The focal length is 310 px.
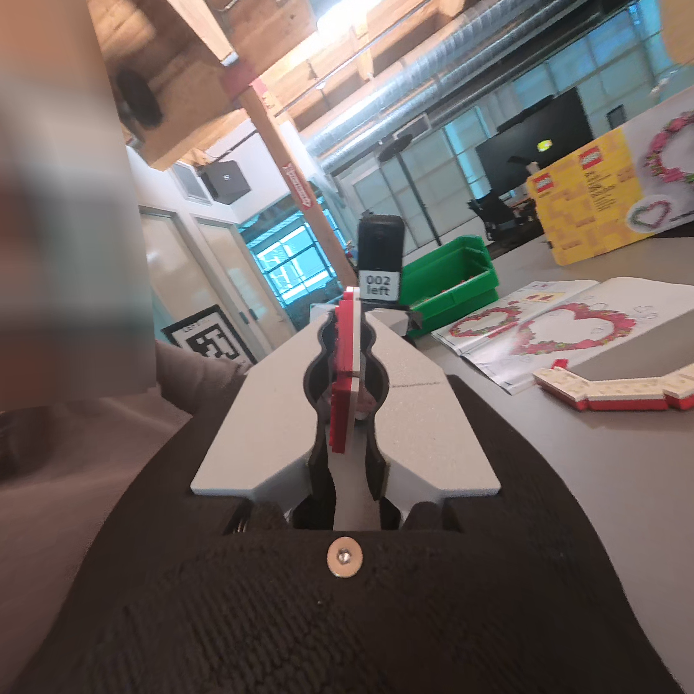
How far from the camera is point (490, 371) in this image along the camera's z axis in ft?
0.943

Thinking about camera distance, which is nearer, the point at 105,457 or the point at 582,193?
the point at 105,457

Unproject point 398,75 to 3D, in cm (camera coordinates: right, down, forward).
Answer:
(66.0, -350.7, 392.9)

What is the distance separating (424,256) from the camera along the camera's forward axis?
72.0 cm

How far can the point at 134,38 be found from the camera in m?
2.483

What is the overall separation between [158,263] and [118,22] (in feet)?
5.853

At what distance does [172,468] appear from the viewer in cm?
6.9

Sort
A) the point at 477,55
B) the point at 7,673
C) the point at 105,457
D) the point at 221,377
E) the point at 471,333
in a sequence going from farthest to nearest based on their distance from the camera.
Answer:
the point at 477,55 → the point at 221,377 → the point at 471,333 → the point at 105,457 → the point at 7,673

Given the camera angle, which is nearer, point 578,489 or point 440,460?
point 440,460

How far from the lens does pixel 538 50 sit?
482.5cm

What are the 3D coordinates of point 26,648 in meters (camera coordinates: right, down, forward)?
(-0.173, 0.162, 0.169)

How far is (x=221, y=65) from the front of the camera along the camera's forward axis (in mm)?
2769

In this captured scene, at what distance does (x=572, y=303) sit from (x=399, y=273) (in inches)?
7.15

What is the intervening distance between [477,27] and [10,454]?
5.710m

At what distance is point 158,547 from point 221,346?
120.0 centimetres

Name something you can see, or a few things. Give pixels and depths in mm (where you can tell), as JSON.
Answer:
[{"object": "grey table", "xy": [577, 493]}, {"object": "green bin", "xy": [450, 278]}, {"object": "yellow set box", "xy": [597, 206], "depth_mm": 401}, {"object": "open instruction booklet", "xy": [538, 325], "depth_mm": 311}]

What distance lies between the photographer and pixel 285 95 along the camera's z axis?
13.096 ft

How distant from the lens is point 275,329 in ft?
13.679
